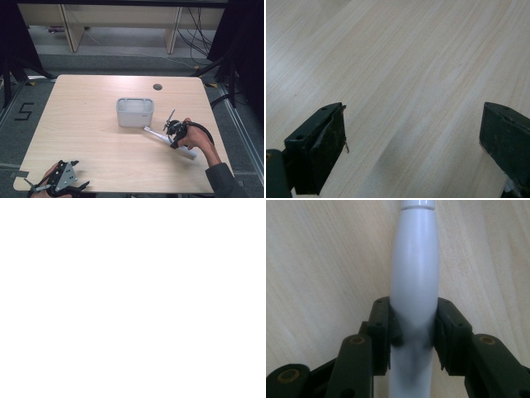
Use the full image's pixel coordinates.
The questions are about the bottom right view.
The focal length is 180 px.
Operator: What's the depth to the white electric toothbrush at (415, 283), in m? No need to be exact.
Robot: 0.08 meters
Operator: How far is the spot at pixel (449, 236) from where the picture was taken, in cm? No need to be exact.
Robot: 11 centimeters
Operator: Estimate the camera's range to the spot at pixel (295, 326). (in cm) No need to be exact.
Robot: 12 centimeters
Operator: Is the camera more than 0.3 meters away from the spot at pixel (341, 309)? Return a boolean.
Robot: False
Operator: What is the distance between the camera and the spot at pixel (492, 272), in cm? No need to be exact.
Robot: 12 centimeters
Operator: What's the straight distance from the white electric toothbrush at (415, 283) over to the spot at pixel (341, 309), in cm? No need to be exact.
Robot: 6 centimeters
